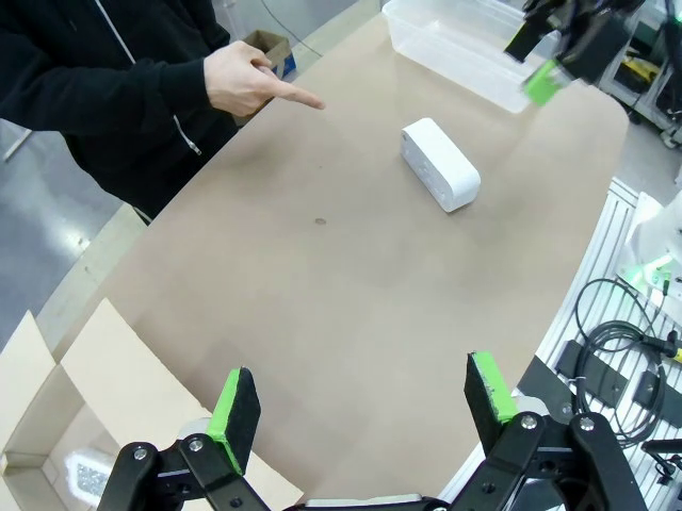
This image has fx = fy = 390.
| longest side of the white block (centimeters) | 14.1 |
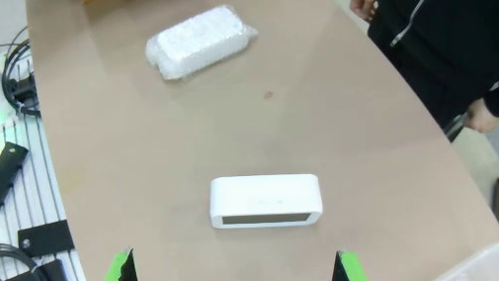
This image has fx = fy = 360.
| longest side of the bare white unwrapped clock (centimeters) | 13.3 |
